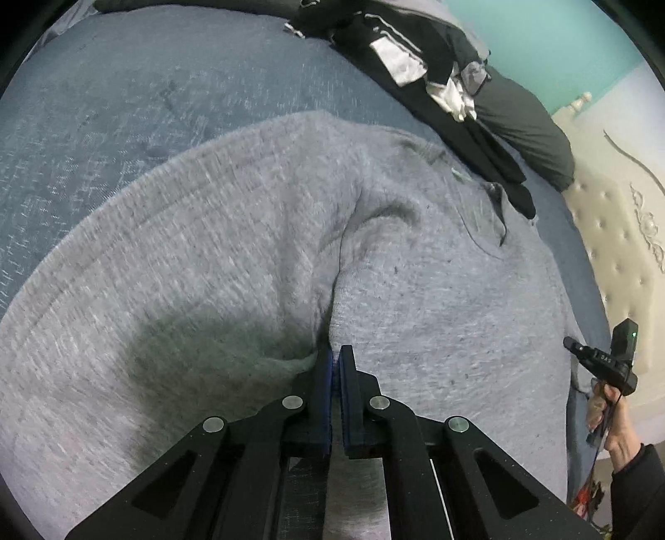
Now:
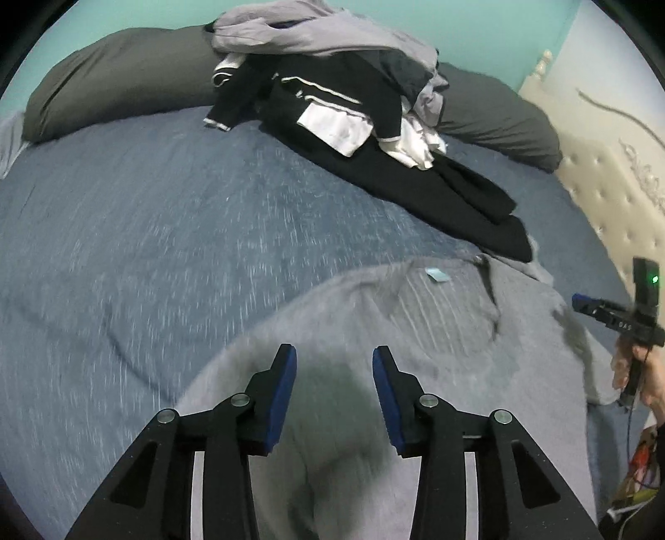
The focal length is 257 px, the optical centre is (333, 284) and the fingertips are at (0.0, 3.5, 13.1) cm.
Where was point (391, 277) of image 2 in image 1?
[429, 149]
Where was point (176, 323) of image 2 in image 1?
[240, 106]
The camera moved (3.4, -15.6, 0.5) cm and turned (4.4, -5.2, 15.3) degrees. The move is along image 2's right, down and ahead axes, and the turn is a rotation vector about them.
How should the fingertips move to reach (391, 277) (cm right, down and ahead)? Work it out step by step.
Match in image 1: (429, 149)
Lens distortion: too large to triangulate
Depth ≈ 25.5 cm
Right of the camera ≈ 5.9 cm
Down from the camera ≈ -0.8 cm
From the fingertips = (right, down, depth) − fingertips = (5.9, -0.8, 25.5) − (0.0, 3.5, 13.1) = (5.9, -4.3, 12.4) cm
Would the fingertips close on that exact spot? no
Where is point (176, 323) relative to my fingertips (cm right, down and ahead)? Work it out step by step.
Match in image 1: (240, 106)
Lens distortion: too large to triangulate
Depth ≈ 19.3 cm
Right of the camera ≈ -13.7 cm
Down from the camera ≈ 3.4 cm
From the fingertips = (right, down, depth) − fingertips = (-13.7, 3.4, 19.3) − (0.0, 3.5, 13.1) = (-13.7, -0.1, 6.2) cm
Would the fingertips close on that exact spot? no
